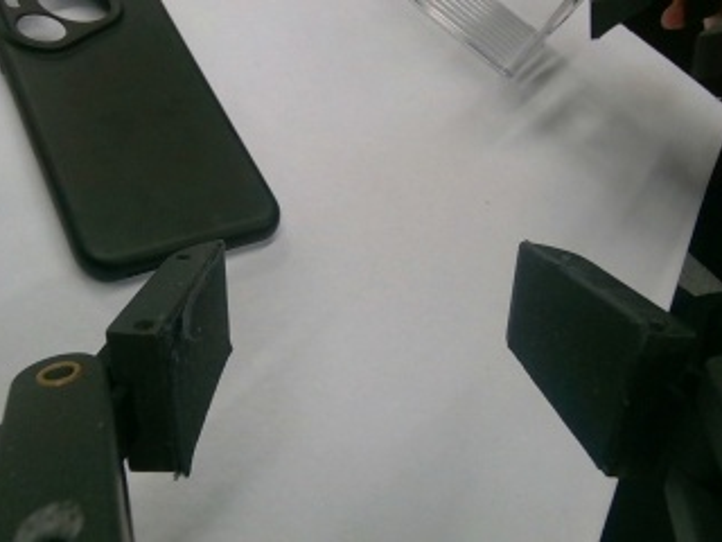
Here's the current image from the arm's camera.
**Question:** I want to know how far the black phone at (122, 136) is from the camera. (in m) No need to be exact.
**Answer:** Around 0.18 metres.

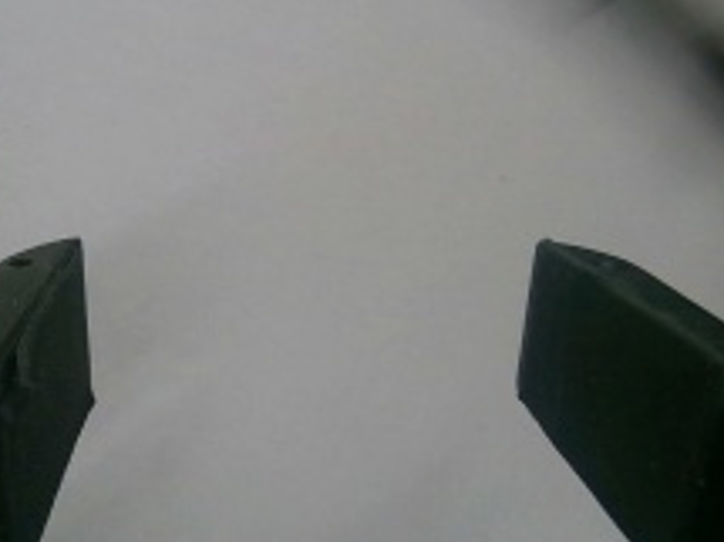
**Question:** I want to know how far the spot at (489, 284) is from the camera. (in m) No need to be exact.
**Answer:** Around 0.25 metres.

